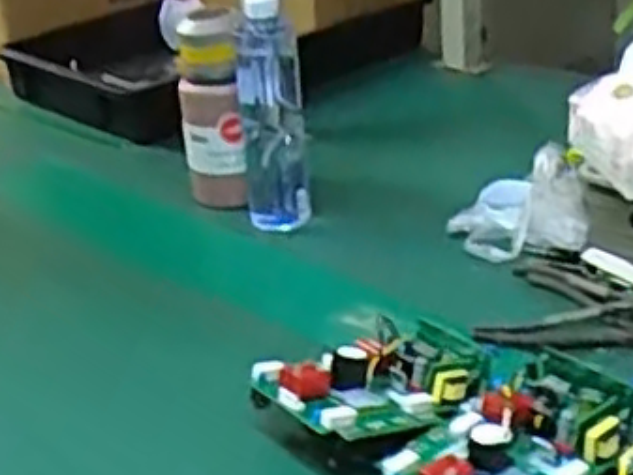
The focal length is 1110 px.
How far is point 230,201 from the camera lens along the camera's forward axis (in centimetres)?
120.4

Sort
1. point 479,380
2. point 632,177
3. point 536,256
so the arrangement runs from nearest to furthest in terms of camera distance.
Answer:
point 479,380 < point 632,177 < point 536,256

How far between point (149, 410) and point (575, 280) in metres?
0.383

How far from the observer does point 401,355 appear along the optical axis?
81.1 cm

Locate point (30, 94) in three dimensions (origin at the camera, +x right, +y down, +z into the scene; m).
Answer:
(-0.419, -0.210, 1.613)

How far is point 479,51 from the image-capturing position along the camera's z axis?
1.591 metres

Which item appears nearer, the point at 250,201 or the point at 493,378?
the point at 493,378

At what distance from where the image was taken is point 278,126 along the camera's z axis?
1114 millimetres

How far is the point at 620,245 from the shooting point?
3.151 ft

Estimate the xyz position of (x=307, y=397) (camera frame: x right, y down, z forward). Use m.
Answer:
(-0.006, 0.108, 0.750)

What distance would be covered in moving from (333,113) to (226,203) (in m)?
0.248

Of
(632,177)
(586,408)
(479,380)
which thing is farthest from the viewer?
(632,177)

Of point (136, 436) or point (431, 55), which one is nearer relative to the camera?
point (136, 436)

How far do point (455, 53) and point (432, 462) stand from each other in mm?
990

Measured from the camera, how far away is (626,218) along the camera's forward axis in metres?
0.948

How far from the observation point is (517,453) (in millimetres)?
705

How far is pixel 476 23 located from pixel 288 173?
0.552 m

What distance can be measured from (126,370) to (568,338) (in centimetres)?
36.7

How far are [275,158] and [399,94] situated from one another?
16.68 inches

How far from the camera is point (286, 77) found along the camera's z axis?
112.2cm

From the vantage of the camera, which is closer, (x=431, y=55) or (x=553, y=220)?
(x=553, y=220)

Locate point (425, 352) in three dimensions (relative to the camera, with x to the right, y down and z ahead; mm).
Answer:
(82, 86, 836)

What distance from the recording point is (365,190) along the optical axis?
1.178 metres
